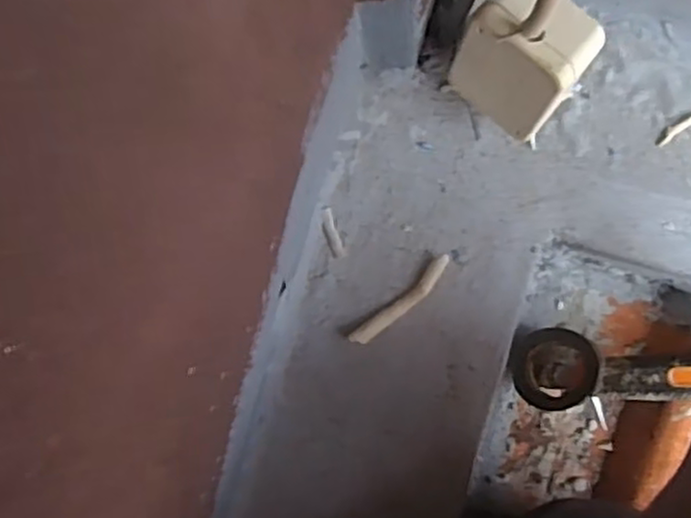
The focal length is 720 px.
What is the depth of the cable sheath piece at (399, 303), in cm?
42.4
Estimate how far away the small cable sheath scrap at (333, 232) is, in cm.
41.5
